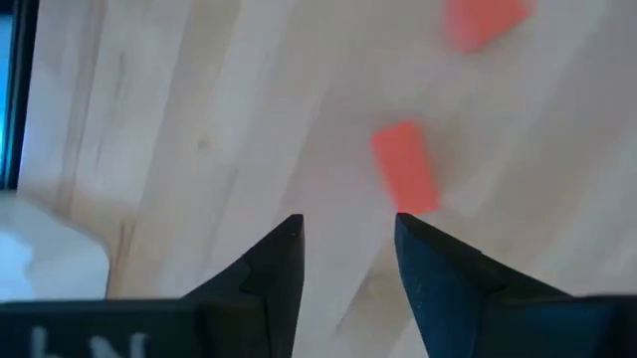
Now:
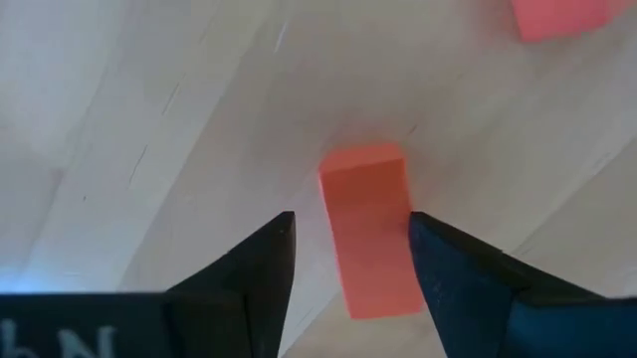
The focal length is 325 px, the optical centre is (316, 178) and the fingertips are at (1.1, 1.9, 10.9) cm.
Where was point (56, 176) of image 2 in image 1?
[231, 168]
